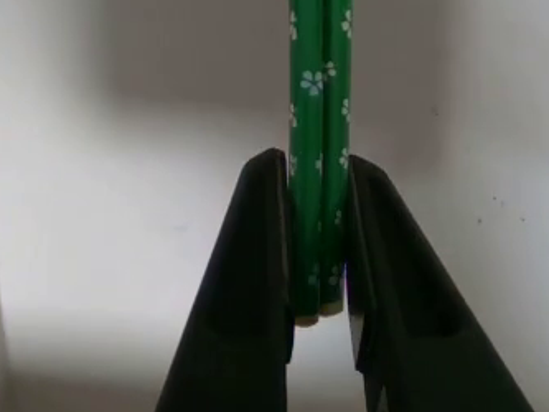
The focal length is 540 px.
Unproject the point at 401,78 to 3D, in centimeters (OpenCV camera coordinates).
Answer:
(3.4, -3.5, 14.5)

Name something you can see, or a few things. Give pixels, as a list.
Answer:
- chopsticks [320,40]

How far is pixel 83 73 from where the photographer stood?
14.8cm

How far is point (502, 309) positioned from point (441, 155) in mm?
57

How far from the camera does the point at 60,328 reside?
186mm

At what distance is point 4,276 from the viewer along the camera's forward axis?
17.8cm

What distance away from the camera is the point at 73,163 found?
0.160 m

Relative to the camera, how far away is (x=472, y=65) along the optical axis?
143 millimetres

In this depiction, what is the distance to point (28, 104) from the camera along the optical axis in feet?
0.502

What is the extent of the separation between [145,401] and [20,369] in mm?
46

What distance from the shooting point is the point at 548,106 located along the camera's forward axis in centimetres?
14.5

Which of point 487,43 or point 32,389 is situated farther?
point 32,389

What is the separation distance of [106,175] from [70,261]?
0.111 feet

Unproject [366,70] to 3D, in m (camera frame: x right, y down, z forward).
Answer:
(0.025, -0.037, 0.145)

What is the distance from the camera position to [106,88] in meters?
0.149

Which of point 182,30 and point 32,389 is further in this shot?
point 32,389
